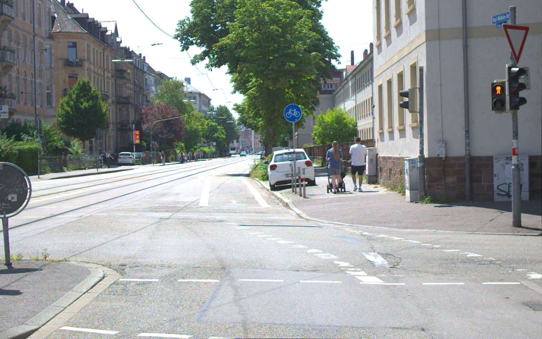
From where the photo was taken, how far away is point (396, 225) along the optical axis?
65.7ft

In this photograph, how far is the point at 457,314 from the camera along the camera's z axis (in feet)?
30.5

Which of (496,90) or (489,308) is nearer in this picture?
(489,308)

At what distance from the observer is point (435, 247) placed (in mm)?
15052

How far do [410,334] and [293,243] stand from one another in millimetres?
7336

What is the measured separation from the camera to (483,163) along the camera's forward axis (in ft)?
75.0

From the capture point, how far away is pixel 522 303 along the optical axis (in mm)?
9886

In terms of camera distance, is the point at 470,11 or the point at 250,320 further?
the point at 470,11

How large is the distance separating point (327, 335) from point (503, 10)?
1608 centimetres

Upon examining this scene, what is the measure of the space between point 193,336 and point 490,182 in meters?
15.9

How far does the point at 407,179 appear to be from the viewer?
28168 mm

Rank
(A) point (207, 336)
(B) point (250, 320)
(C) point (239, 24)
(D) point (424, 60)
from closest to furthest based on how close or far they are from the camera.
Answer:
1. (A) point (207, 336)
2. (B) point (250, 320)
3. (D) point (424, 60)
4. (C) point (239, 24)

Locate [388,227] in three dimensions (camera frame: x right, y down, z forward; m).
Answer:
(2.43, 1.24, 19.65)

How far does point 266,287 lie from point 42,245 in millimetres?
5686

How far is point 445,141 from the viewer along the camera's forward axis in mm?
23163

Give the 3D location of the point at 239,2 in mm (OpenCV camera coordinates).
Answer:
(-1826, -10015, 59576)

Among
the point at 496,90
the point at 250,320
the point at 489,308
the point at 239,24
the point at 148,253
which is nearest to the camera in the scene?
the point at 250,320

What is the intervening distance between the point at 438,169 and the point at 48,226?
9442mm

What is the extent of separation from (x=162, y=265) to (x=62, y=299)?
2.81 metres

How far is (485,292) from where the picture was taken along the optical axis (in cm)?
1060

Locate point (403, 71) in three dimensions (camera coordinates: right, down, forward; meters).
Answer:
(4.07, -2.82, 29.19)

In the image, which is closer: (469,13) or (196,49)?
(469,13)

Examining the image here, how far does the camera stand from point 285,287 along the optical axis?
1066 centimetres
